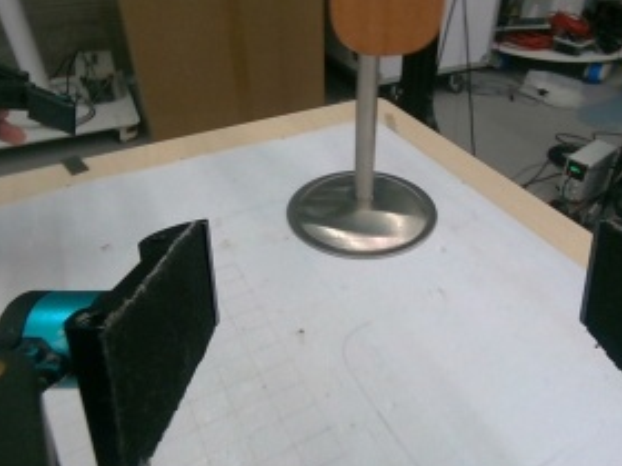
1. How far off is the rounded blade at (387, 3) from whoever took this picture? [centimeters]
31 cm
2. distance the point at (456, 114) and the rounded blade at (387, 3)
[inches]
79 in
